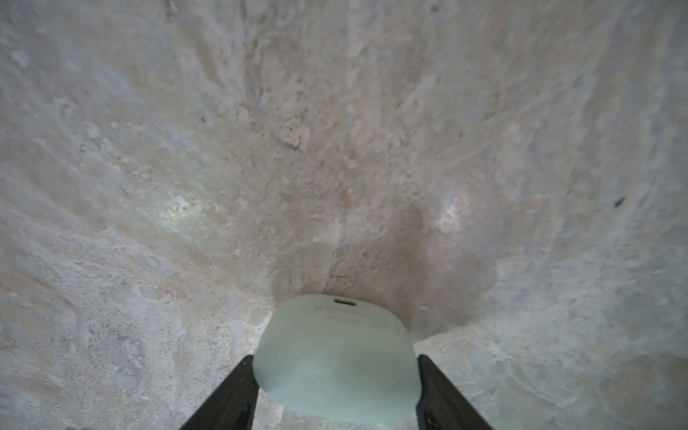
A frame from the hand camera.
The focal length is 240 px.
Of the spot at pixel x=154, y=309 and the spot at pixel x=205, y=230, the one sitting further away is the spot at pixel x=154, y=309.
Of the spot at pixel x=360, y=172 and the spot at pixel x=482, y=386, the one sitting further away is the spot at pixel x=482, y=386.
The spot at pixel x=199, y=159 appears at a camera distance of 8.2 centimetres.
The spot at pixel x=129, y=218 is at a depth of 9.5 centimetres.
